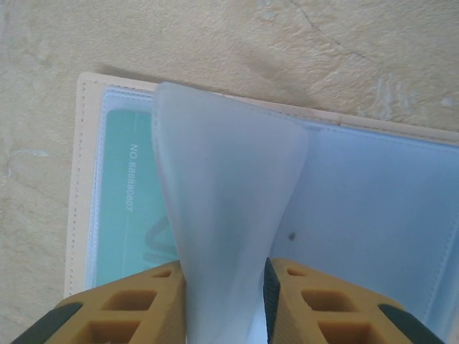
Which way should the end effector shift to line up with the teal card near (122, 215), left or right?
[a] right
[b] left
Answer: [b] left
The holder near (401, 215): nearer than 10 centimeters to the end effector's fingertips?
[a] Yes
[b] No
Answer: [a] Yes
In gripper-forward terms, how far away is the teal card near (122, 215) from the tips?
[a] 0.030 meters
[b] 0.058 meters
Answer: [a] 0.030 meters
